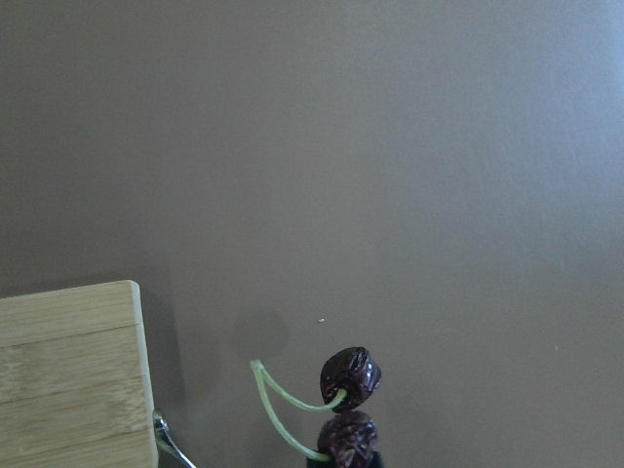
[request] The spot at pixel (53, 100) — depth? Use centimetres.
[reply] 22.0
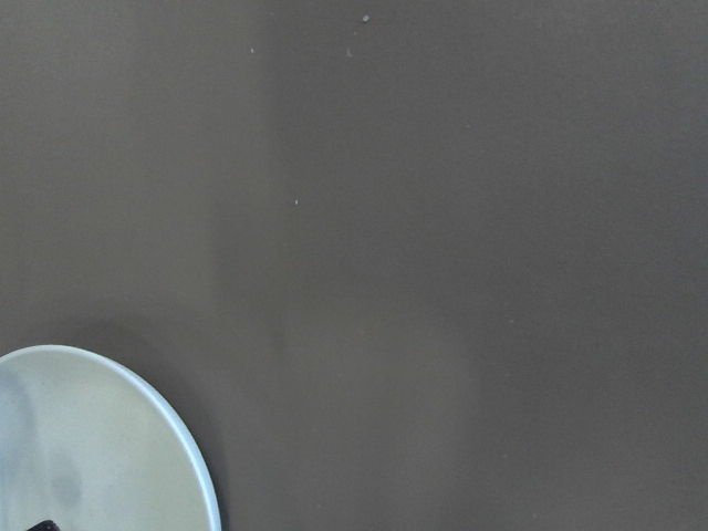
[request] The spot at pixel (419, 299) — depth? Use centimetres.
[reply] 23.7
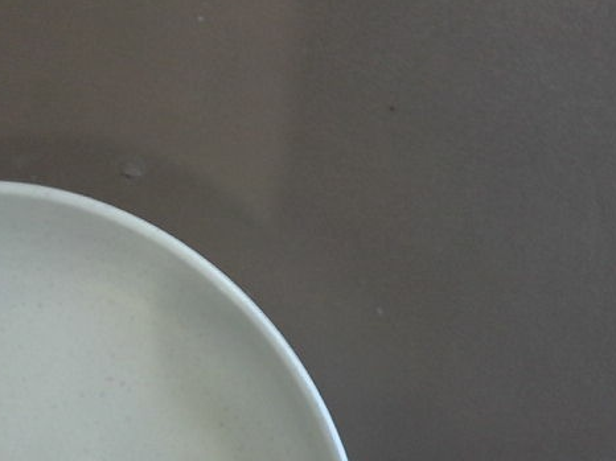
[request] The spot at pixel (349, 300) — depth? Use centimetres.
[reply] 16.8
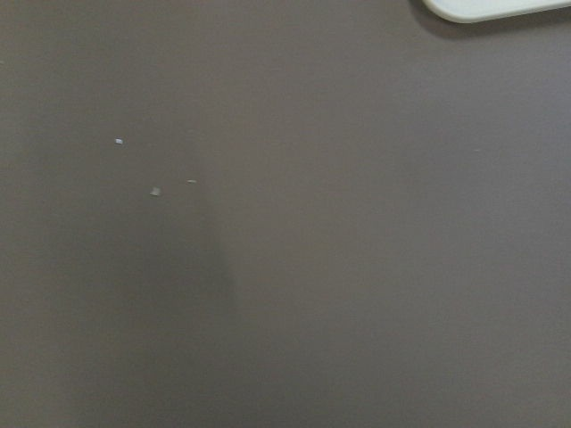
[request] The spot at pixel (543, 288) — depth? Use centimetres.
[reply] 28.8
